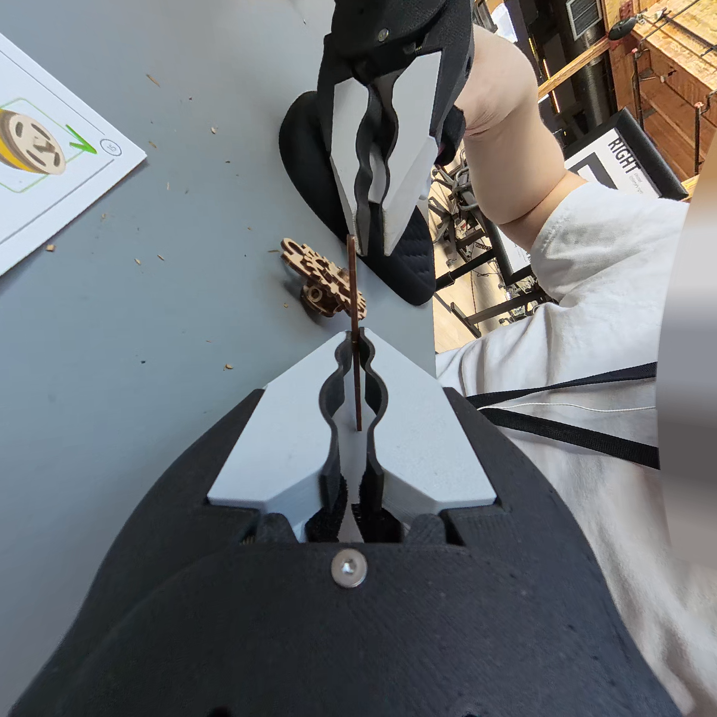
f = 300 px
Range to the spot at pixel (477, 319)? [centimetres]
Depth: 266 centimetres.
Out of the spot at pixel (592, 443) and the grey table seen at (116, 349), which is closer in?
The closer one is the grey table seen at (116, 349).
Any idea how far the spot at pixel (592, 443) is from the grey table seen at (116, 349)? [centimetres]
Roughly 31 centimetres.
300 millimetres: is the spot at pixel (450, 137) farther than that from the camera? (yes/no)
no
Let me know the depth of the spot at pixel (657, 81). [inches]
189 inches or so.
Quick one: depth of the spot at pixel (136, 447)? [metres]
It's roughly 0.10 metres from the lens.
